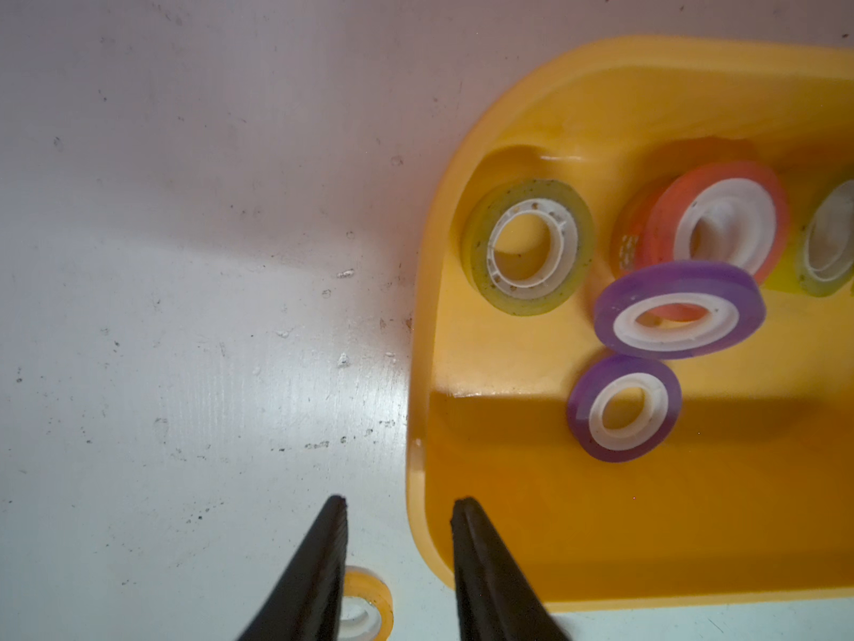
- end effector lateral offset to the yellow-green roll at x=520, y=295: 2.0 inches right
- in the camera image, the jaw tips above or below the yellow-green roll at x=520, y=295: below
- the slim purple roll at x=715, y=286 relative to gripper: 4.6 inches right; 1.5 inches up; 2.4 inches forward
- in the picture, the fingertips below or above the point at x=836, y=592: above
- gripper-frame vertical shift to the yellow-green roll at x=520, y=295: 1.2 inches up
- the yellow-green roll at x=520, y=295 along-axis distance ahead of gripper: 2.8 inches
